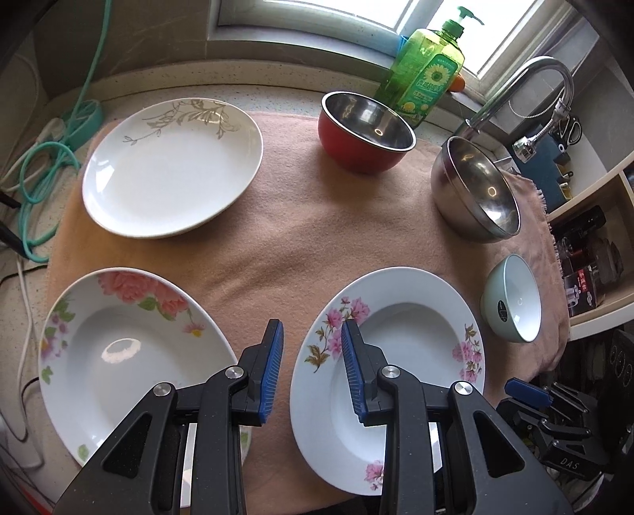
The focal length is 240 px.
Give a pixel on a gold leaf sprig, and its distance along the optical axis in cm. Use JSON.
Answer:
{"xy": [160, 123], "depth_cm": 20.1}

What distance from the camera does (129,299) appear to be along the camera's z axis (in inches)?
5.27

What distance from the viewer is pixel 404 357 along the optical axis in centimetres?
19.3

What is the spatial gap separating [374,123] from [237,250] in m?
0.226

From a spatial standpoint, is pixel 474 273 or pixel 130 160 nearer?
pixel 130 160

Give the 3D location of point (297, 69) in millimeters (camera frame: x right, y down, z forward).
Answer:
(-26, -328, 315)

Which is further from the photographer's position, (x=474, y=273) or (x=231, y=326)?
(x=474, y=273)

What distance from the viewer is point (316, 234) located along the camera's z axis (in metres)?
0.212

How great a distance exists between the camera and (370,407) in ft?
0.226

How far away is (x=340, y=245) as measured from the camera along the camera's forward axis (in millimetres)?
219

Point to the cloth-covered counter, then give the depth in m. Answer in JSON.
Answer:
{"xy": [317, 237], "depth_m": 0.212}

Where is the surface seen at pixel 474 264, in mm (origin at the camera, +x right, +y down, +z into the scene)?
(213, 1, 269)

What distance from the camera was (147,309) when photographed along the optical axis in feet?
0.455

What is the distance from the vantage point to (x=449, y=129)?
1.524 feet

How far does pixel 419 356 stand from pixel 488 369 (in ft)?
0.444

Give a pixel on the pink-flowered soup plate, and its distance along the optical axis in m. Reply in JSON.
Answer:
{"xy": [400, 356], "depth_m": 0.193}

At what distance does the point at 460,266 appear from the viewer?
25.7 centimetres

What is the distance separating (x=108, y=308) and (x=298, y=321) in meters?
0.150

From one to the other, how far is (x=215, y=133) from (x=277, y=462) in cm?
31.7

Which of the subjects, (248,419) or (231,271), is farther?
(231,271)
